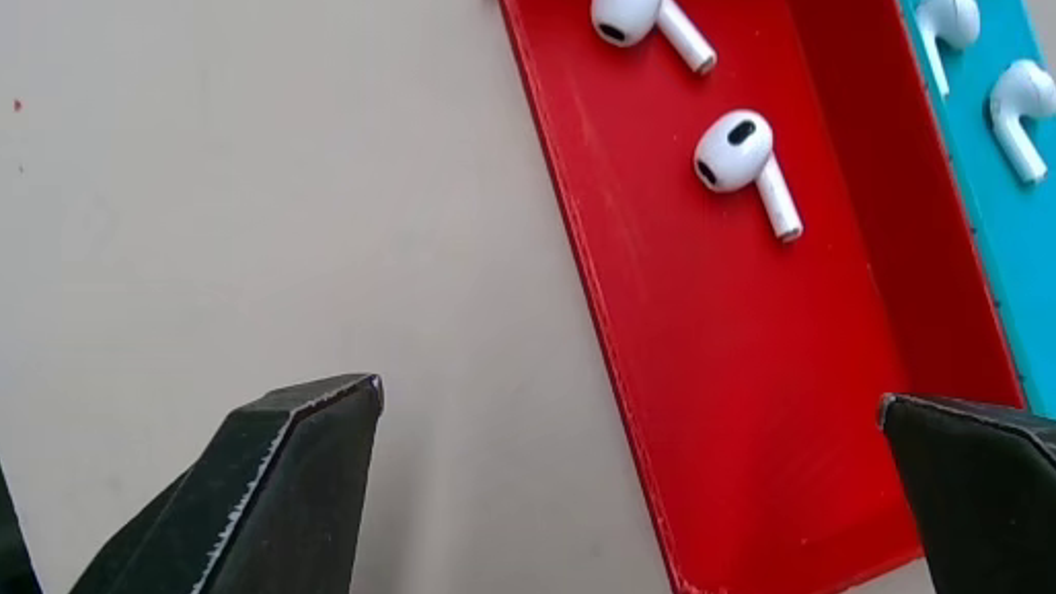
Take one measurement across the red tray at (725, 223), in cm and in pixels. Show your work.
Real size ≈ 7.9 cm
Edges: (580, 267), (944, 159)
Size in pixels = √((944 - 580)² + (267 - 159)²) = 380 px
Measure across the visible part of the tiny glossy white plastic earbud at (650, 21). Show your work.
Real size ≈ 1.6 cm
Edges: (616, 45), (676, 5)
Size in pixels = √((676 - 616)² + (45 - 5)²) = 72 px
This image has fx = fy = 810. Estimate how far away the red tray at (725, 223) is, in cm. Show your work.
Distance from the camera = focal length × real size / size in pixels = 810 × 7.9 / 380 = 16.8 cm
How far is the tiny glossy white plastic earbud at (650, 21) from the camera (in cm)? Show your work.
Distance from the camera = focal length × real size / size in pixels = 810 × 1.6 / 72 = 18.0 cm
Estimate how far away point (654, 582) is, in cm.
16.5
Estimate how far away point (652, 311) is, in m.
0.173
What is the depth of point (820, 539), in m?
0.174
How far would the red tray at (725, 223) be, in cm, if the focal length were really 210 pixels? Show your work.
Distance from the camera = focal length × real size / size in pixels = 210 × 7.9 / 380 = 4.4 cm
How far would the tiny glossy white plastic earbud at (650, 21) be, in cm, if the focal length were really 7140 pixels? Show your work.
Distance from the camera = focal length × real size / size in pixels = 7140 × 1.6 / 72 = 158.7 cm
